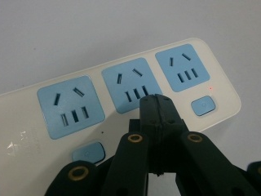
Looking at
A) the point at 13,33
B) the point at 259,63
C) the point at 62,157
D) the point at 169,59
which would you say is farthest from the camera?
the point at 259,63

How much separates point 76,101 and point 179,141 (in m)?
0.072

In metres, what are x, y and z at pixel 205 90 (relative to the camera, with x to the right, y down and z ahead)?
(0.057, -0.006, 0.130)

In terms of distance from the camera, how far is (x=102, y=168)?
61 mm

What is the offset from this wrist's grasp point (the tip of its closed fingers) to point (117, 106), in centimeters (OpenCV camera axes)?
(-2.3, -0.2, 0.4)

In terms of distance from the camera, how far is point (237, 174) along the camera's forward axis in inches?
1.89

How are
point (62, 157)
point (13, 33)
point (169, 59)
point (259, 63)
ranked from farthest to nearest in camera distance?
point (259, 63), point (13, 33), point (169, 59), point (62, 157)

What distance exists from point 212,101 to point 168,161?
0.246 feet

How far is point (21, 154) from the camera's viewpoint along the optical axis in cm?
10.1

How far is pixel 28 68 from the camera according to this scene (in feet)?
0.492

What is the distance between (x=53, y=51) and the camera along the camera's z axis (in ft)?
0.517

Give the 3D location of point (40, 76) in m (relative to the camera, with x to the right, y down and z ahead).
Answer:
(-0.074, -0.018, 0.149)

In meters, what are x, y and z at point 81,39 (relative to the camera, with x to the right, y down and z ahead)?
(-0.045, -0.054, 0.165)

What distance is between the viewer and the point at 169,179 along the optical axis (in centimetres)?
13.3

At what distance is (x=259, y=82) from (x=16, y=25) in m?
0.238

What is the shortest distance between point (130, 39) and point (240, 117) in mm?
126

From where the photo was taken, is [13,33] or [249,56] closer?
[13,33]

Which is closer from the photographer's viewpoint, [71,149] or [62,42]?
[71,149]

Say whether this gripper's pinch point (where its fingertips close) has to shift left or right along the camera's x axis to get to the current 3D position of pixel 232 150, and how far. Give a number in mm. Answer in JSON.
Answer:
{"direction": "right", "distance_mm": 74}

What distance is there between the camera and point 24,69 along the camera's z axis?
0.149 metres

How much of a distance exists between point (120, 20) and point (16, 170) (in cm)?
15.0

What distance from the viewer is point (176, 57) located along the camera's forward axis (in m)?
0.136

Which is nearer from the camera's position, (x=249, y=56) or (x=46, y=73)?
(x=46, y=73)

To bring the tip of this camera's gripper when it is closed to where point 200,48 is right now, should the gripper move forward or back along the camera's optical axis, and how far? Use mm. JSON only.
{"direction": "forward", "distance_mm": 30}

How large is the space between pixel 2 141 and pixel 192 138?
0.334 ft

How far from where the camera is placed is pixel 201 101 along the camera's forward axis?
127 mm

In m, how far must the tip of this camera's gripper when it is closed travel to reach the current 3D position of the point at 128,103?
0.017
